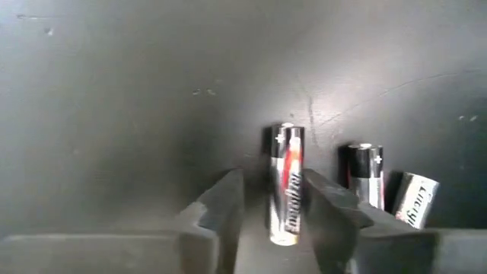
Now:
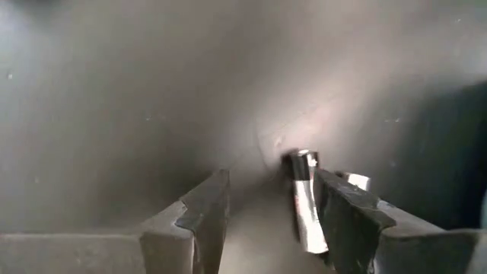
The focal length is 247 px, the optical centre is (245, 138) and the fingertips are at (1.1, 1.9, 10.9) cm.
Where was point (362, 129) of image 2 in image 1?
[433, 125]
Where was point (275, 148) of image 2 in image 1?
[331, 138]
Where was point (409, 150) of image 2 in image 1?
[484, 153]
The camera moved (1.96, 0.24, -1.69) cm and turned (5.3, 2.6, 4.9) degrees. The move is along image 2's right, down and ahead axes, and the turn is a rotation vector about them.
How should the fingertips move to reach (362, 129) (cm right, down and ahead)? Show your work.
In image 1: (433, 125)
Lens distortion: small
With the camera's turn undone = (433, 125) rotated by (-5.3, -2.6, -4.9) degrees = (415, 133)
Disparity in x = 415 - 362 = 53 px
Pixels from centre = 415 - 245 = 170 px
Depth = (focal length * move right - pixels from centre * move ahead) / disparity = (247 * 1.96 - 170 * (-1.69)) / 53 = (484.12 - (-287.3)) / 53 = 771.42 / 53 = 14.6 cm
Right of the camera = (x - centre x) * depth / focal length = (362 - 245) * 14.6 / 247 = 6.9 cm
Down from the camera = (y - centre y) * depth / focal length = (129 - 138) * 14.6 / 247 = -0.5 cm
From the fingertips = (right, down, depth) - fingertips = (6.9, -0.5, 14.6) - (1.1, 1.9, 10.9) = (5.8, -2.4, 3.7) cm
Between the fingers? no
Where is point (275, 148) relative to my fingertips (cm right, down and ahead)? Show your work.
In image 1: (331, 138)
Lens distortion: small
With the camera's turn undone = (331, 138) rotated by (-5.3, -2.6, -4.9) degrees = (320, 154)
Disparity in x = 320 - 275 = 45 px
Pixels from centre = 320 - 245 = 75 px
Depth = (focal length * move right - pixels from centre * move ahead) / disparity = (247 * 1.96 - 75 * (-1.69)) / 45 = (484.12 - (-126.75)) / 45 = 610.87 / 45 = 13.6 cm
Right of the camera = (x - centre x) * depth / focal length = (275 - 245) * 13.6 / 247 = 1.7 cm
Down from the camera = (y - centre y) * depth / focal length = (148 - 138) * 13.6 / 247 = 0.6 cm
From the fingertips = (right, down, depth) - fingertips = (1.7, 0.6, 13.6) - (1.1, 1.9, 10.9) = (0.6, -1.3, 2.7) cm
Between the fingers? no
